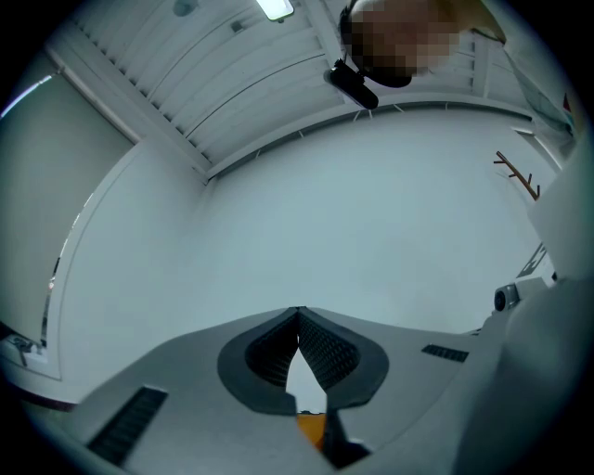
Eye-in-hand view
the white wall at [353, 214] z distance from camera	813 millimeters.
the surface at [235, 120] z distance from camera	1390 millimeters.
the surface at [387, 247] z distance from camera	650 millimeters.
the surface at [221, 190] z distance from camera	1687 millimeters.
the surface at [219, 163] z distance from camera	1750 millimeters.
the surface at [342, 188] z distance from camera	931 millimeters.
